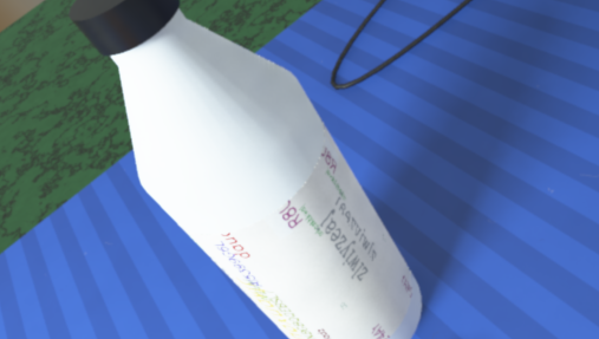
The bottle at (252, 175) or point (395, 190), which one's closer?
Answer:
Of the bottle at (252, 175) and point (395, 190), the one nearer the lens is the bottle at (252, 175).
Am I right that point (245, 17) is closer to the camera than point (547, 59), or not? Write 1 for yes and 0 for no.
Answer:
0
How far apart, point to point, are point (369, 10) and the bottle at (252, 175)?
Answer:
In the real scene, point (369, 10) and the bottle at (252, 175) are separated by 33.7 cm, point to point.
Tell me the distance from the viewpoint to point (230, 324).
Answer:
Along the camera's viewing axis, point (230, 324) is 34.1 cm out.
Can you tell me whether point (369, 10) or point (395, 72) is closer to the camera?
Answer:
Between point (369, 10) and point (395, 72), the one closer to the camera is point (395, 72).
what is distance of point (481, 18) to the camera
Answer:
From the viewpoint of this photo, point (481, 18) is 42.4 cm away.
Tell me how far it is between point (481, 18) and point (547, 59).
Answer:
The real-world distance between point (481, 18) and point (547, 59) is approximately 7.3 cm.
